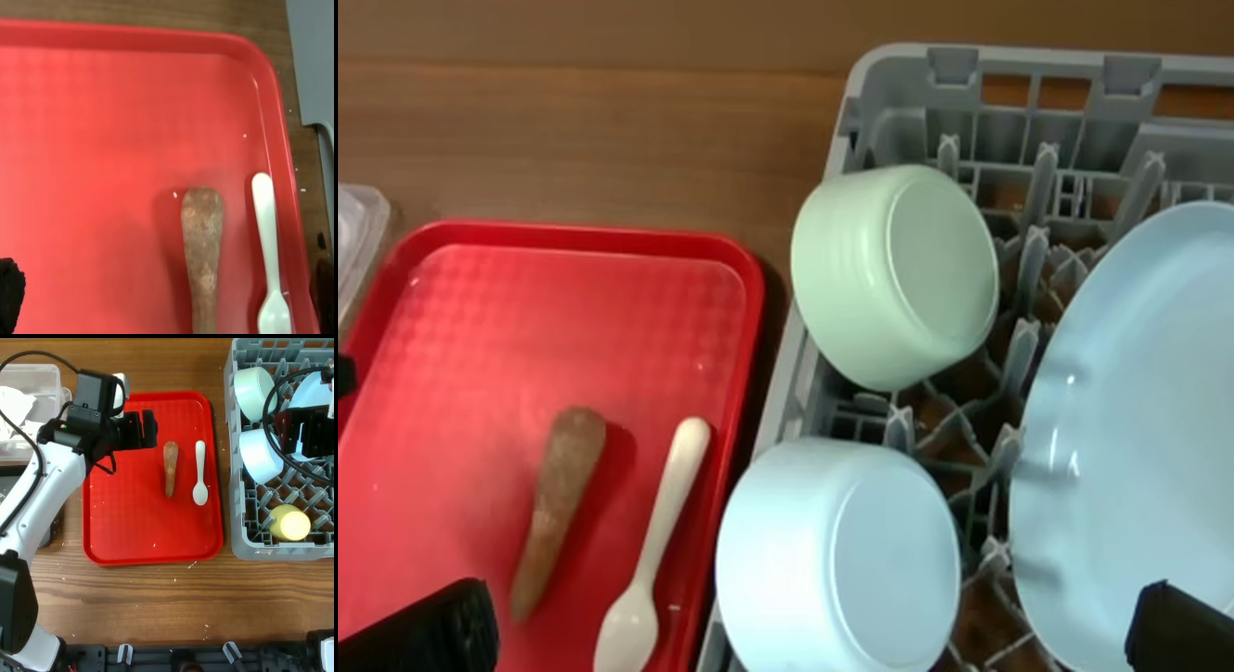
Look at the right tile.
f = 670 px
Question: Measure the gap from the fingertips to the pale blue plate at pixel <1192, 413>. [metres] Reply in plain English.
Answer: 0.234m from the fingertips.

